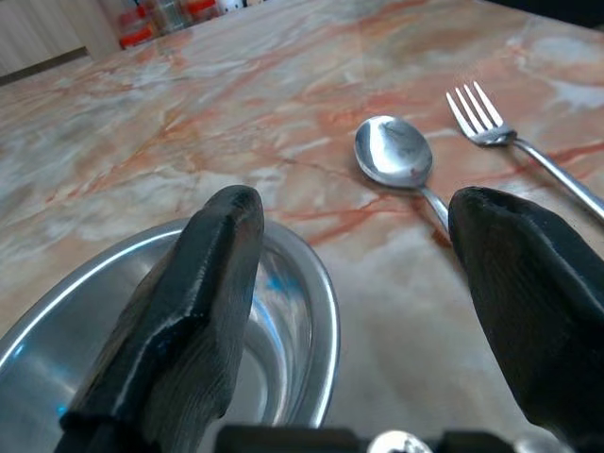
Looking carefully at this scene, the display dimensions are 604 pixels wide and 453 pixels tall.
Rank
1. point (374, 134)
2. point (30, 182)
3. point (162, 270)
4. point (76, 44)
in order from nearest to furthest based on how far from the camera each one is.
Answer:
point (162, 270)
point (374, 134)
point (30, 182)
point (76, 44)

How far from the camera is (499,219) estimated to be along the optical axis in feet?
0.25

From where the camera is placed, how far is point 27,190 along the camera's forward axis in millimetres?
356

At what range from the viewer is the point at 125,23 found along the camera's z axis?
122.2 centimetres

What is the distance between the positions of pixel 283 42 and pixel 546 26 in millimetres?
300

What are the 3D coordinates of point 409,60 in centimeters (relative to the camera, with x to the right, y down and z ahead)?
(9.7, -14.3, 33.9)

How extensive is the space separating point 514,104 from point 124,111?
1.363 feet

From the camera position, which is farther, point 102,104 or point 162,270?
point 102,104

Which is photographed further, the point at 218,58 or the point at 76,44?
the point at 76,44

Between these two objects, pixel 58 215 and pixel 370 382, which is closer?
pixel 370 382

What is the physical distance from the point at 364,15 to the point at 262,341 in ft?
1.55

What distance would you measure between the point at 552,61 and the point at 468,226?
25.5 centimetres

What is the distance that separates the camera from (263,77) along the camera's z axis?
1.349 ft

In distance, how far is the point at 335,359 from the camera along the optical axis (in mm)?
101

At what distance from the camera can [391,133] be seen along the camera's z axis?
0.22 meters

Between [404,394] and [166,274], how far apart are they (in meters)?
0.10

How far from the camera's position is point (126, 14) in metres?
1.21

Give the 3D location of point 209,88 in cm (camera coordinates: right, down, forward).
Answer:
(-10.4, -15.1, 43.4)

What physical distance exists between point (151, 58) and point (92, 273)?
0.60 metres

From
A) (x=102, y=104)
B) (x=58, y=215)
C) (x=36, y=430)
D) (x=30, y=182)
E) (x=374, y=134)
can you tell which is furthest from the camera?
(x=102, y=104)

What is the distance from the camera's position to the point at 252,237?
89mm

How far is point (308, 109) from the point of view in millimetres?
318

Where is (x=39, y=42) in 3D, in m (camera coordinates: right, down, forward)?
(-0.680, -0.463, 0.993)
